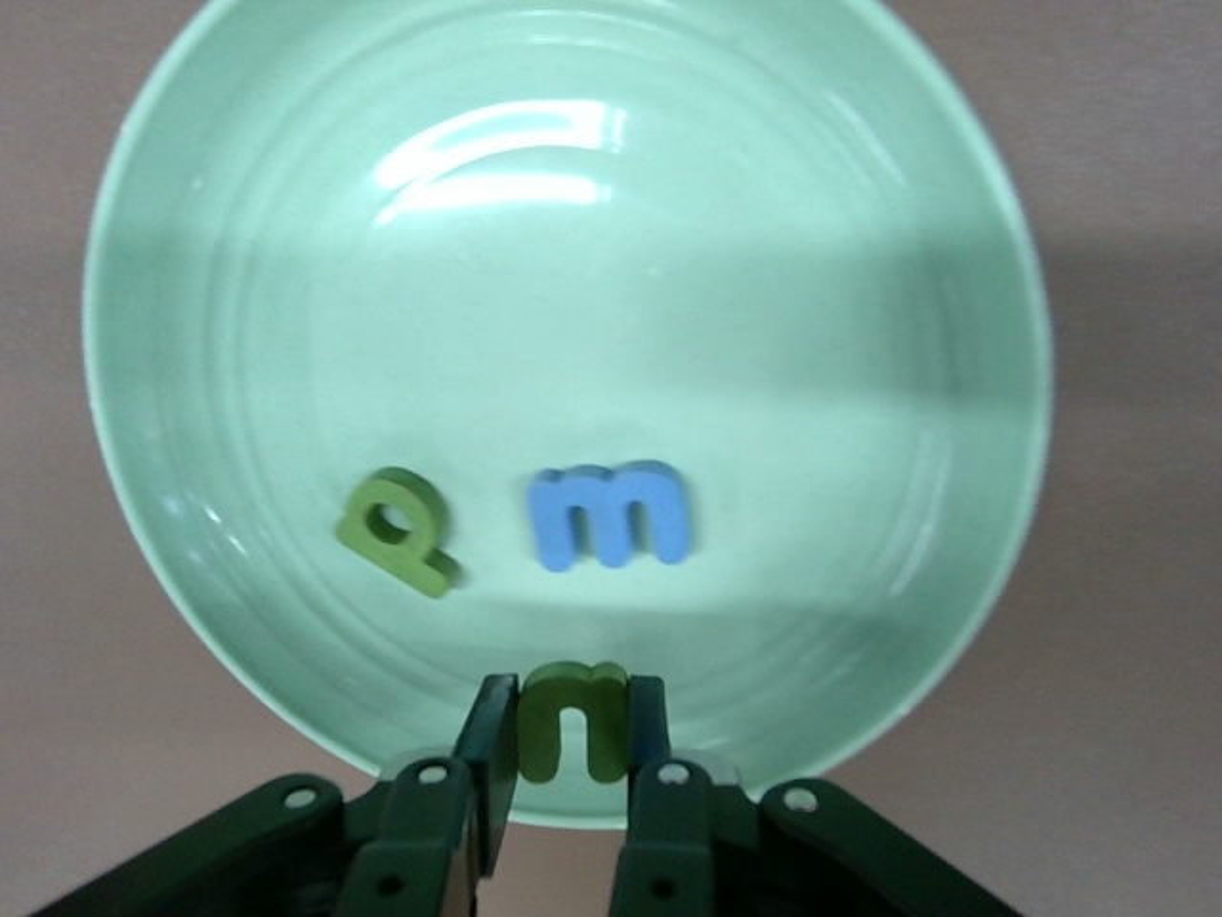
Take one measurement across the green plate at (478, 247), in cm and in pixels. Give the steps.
Actual span ≈ 19.6 cm
Opposite edges: (92, 395), (1049, 395)
Apparent span = 1049 - 92 = 957 px
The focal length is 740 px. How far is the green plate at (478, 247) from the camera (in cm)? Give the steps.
Distance from the camera = focal length · actual span / apparent span = 740 · 19.6 / 957 = 15.2 cm
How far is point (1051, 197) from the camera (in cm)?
15.1
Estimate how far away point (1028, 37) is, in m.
0.142
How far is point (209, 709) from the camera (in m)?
0.225
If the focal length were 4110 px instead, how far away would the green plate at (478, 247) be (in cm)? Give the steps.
Distance from the camera = focal length · actual span / apparent span = 4110 · 19.6 / 957 = 84.2 cm
